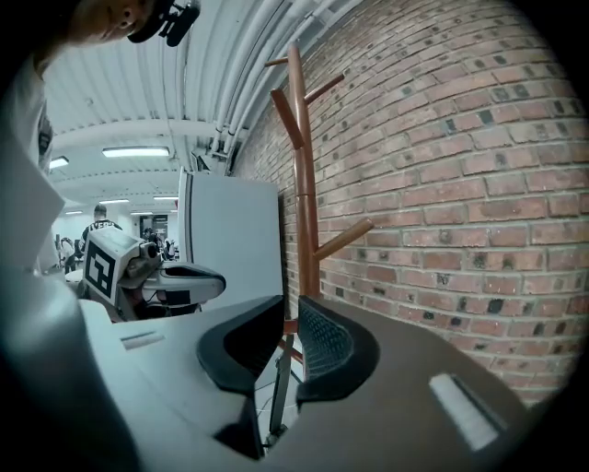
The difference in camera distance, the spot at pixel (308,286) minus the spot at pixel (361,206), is -26.9 centimeters.
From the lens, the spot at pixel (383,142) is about 36.5 centimeters away.
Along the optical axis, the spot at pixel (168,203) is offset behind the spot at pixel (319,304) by 352.3 centimeters.
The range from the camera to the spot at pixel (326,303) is 9.3 centimeters.
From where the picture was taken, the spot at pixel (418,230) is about 31.2 centimeters away.
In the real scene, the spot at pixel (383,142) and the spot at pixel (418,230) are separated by 30.1 centimeters, point to point.
